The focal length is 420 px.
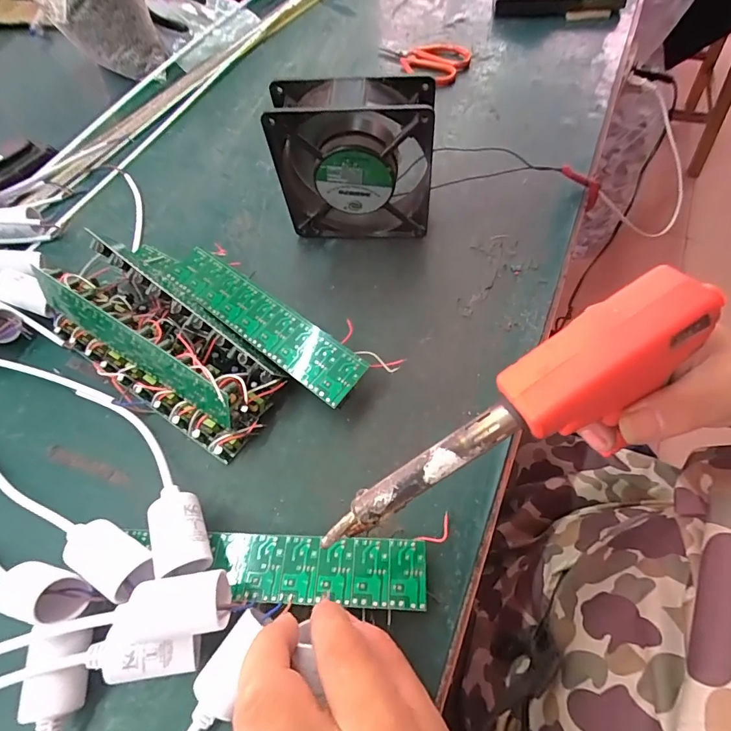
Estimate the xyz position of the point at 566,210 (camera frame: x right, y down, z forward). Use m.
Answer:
(0.181, -0.139, 0.380)

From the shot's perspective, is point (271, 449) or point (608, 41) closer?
point (271, 449)

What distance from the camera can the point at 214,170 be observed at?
45.6 centimetres

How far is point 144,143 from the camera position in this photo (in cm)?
48.3

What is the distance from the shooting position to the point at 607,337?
6.33 inches

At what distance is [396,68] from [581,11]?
23.2 cm

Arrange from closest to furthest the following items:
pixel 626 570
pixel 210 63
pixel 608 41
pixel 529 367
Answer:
pixel 529 367 → pixel 626 570 → pixel 608 41 → pixel 210 63

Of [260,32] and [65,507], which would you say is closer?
[65,507]

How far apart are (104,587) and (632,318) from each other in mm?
286

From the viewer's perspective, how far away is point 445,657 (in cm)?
23.2

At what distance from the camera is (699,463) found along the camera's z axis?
0.807ft

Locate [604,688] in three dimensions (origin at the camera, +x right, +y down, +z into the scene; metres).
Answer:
(0.128, 0.172, 0.226)

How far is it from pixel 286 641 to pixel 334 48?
67.2cm

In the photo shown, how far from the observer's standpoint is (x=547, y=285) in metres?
0.35

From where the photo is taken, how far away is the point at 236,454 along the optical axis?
298 mm

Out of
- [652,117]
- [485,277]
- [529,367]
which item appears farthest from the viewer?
[652,117]

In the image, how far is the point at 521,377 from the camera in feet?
0.56

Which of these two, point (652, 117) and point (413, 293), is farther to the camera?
point (652, 117)

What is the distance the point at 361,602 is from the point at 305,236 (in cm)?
30.2

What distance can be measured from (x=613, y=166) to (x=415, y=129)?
99.4 centimetres

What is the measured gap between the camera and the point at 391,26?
57.6 cm

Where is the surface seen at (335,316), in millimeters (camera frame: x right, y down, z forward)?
(-25, -40, 348)

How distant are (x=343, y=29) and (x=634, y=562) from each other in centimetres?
71.9
